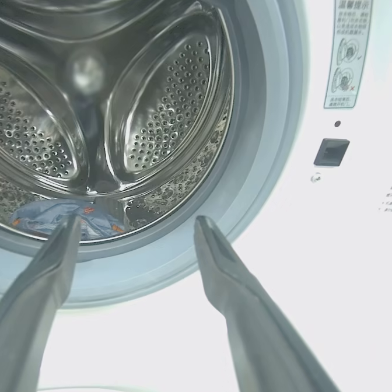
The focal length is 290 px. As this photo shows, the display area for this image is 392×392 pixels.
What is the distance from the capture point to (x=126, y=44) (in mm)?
442

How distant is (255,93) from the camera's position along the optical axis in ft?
0.689

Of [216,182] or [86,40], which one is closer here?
[216,182]

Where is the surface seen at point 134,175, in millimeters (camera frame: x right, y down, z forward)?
(-129, -41, 590)

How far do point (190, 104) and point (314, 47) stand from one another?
0.355 m

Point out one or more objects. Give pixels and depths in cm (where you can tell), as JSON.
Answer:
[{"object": "blue garment", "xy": [53, 214]}, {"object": "steel drum", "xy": [18, 105], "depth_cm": 46.0}]

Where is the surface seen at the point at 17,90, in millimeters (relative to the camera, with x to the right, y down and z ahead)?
(-306, -183, 448)

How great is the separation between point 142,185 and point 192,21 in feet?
1.019

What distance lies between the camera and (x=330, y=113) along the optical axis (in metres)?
0.221

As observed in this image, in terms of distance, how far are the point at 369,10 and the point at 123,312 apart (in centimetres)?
30.6

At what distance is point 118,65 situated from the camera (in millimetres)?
461

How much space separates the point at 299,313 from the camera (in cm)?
32.1

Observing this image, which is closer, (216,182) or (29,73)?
(216,182)

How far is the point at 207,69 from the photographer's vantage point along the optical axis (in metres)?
0.497

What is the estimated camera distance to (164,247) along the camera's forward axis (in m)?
0.278

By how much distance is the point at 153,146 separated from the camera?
0.564 meters

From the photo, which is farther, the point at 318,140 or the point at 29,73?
the point at 29,73

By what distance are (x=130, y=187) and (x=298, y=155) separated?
42.2 centimetres
